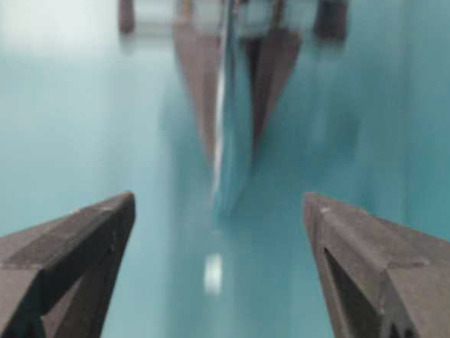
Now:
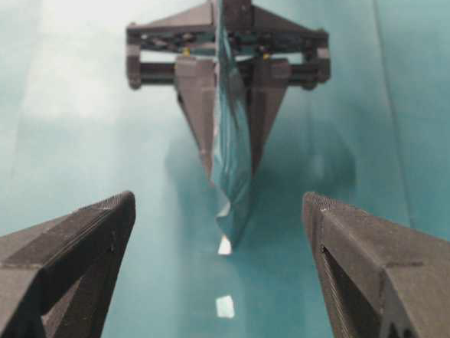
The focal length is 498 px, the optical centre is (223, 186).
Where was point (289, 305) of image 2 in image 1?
[280, 272]
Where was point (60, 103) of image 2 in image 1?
[45, 41]
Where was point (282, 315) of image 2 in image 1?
[272, 282]
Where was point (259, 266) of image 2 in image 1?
[252, 232]
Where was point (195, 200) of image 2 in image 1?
[190, 159]
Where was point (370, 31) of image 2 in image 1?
out of view
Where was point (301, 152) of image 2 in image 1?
[303, 111]
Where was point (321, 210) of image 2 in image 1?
on the gripper
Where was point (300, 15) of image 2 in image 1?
out of view
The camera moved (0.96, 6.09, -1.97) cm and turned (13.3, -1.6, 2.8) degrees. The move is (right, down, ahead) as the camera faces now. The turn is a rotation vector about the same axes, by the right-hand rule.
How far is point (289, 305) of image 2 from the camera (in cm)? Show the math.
Same point in image 1: (280, 272)
Lens distortion: small
With the camera's turn undone = (280, 272) rotated by (-13.3, 1.6, -2.8) degrees = (306, 395)
Disparity in y = 395 − 305 = 90 px
Pixels from centre = 395 − 186 = 209 px
Depth = (focal length × move down − pixels from centre × move ahead) ÷ disparity = (498 × 6.09 − 209 × (-1.97)) ÷ 90 = (3032.82 − (-411.73)) ÷ 90 = 3444.55 ÷ 90 = 38.3 cm
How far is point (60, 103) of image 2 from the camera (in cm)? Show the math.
Same point in image 1: (45, 41)
Lens distortion: small
With the camera's turn undone = (45, 41) rotated by (-13.3, 1.6, -2.8) degrees = (63, 169)
Disparity in y = 169 − 103 = 66 px
Pixels from centre = 169 − 186 = -17 px
Depth = (focal length × move down − pixels from centre × move ahead) ÷ disparity = (498 × 6.09 − (-17) × (-1.97)) ÷ 66 = (3032.82 − 33.49) ÷ 66 = 2999.33 ÷ 66 = 45.4 cm
